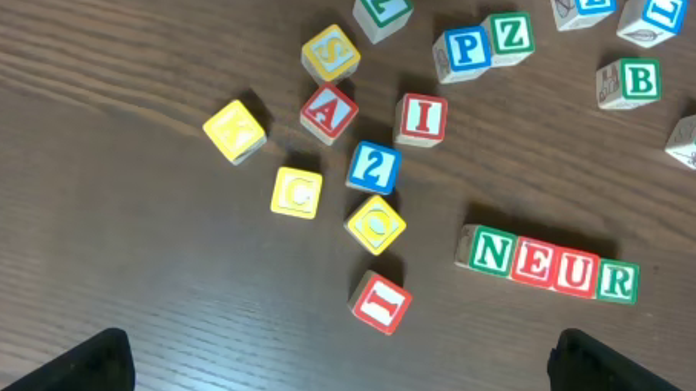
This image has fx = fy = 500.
**Question:** From the camera, how far is the blue-lettered cube at column 373, row 169? Roughly is fine. Tell me briefly.
**Answer:** In camera coordinates, the blue-lettered cube at column 373, row 169 has a depth of 13in.

